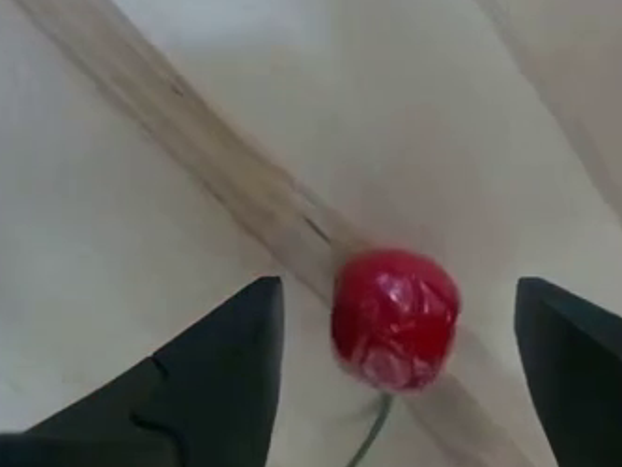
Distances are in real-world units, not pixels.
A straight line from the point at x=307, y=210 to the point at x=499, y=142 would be 4 cm long.
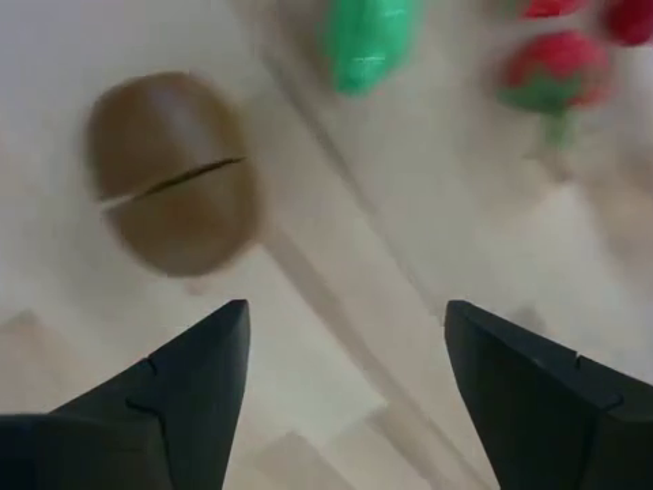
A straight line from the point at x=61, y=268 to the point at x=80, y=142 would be 5 cm long.
